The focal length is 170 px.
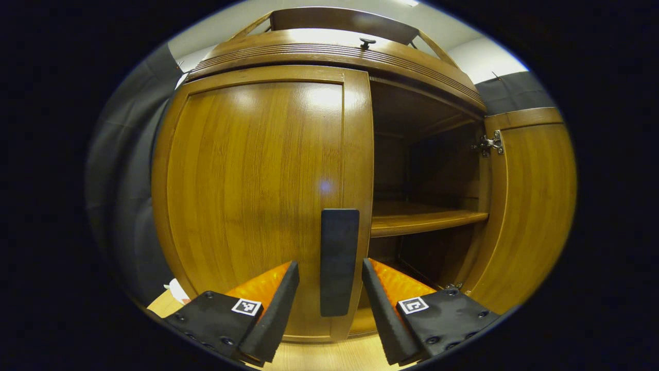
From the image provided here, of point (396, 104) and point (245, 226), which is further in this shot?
point (396, 104)

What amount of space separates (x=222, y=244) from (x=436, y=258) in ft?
1.64

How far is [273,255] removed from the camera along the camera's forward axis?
15.6 centimetres

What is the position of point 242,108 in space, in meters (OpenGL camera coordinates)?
(-0.091, 0.095, -0.139)

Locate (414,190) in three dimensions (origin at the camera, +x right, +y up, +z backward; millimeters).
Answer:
(267, -11, -463)

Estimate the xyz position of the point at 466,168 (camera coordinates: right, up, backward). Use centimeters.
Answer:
(29.7, 4.7, -26.0)

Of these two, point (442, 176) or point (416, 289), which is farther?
point (442, 176)

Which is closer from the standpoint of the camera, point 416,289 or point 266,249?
point 416,289

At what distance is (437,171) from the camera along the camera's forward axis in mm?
362

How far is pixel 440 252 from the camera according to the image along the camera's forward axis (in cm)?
34.3

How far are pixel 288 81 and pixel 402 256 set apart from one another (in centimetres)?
67.6

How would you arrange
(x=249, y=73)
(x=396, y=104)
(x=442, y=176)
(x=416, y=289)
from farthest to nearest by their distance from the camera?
(x=442, y=176)
(x=396, y=104)
(x=249, y=73)
(x=416, y=289)

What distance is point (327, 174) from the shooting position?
159 mm

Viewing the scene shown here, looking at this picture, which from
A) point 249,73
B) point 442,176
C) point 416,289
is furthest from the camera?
point 442,176

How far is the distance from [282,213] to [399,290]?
12.7 cm

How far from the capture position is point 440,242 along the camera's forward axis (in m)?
0.35

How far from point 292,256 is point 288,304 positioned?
7.5 centimetres

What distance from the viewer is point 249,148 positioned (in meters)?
0.14

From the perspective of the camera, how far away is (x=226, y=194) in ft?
0.47

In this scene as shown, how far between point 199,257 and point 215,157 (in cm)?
14.2

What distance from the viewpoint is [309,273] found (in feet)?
0.52

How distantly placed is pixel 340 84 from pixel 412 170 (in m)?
0.42

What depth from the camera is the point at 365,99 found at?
0.16m
